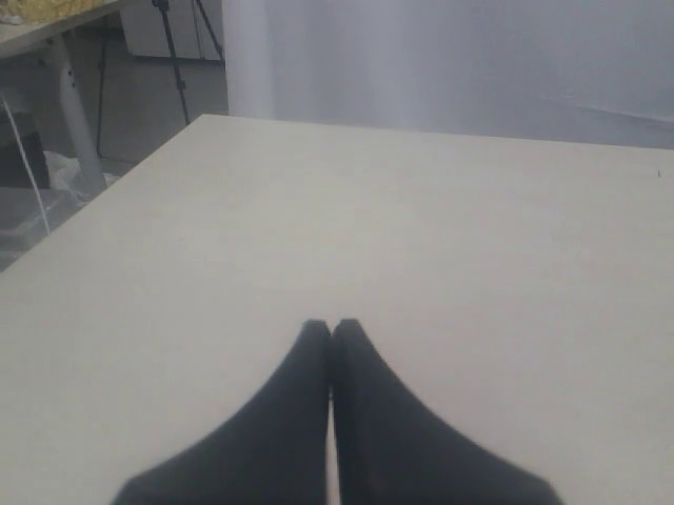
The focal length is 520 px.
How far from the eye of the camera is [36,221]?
130.7 cm

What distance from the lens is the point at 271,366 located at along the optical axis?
350 millimetres

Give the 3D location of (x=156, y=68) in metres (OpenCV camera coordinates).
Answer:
(-1.152, -1.034, 3.367)

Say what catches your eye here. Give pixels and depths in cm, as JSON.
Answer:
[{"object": "bare table", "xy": [441, 231], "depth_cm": 47.2}]

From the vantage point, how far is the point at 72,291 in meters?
0.411

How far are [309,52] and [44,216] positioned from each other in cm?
88.0

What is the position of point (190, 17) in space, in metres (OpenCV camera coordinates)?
(-0.902, -1.319, 3.252)

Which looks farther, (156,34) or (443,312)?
(156,34)

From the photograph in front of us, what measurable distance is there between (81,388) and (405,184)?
0.354m

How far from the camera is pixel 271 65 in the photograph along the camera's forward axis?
2.800ft

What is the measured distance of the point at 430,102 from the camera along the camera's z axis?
0.868 m

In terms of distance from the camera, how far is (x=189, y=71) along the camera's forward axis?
3.234 m

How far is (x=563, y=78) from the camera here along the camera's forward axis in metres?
0.817

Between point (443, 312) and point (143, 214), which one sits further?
point (143, 214)

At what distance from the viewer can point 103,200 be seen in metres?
0.527

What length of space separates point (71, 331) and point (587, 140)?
80.5 centimetres

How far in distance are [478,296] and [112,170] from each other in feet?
6.889

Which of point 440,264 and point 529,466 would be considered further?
point 440,264
